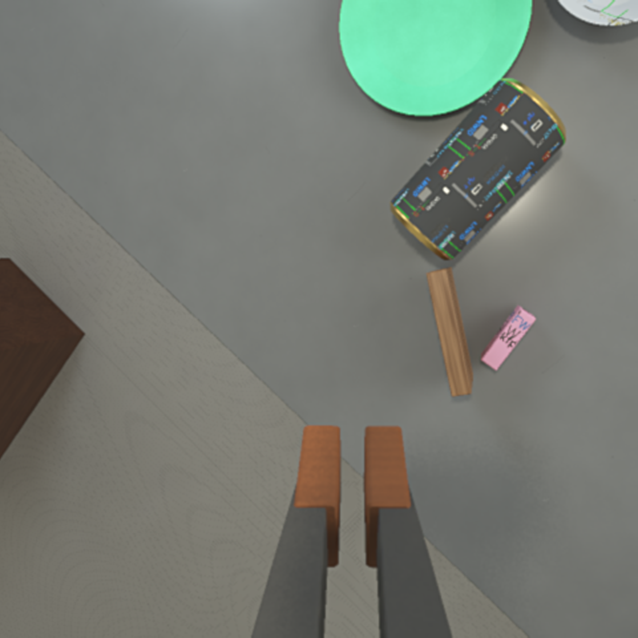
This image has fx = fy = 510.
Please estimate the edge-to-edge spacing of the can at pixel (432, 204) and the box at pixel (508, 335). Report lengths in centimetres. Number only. 6.3
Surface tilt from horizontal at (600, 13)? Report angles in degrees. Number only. 50
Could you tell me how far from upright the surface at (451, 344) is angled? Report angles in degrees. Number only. 90
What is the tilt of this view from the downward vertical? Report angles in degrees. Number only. 20
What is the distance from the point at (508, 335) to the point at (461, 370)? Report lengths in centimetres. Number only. 5.1
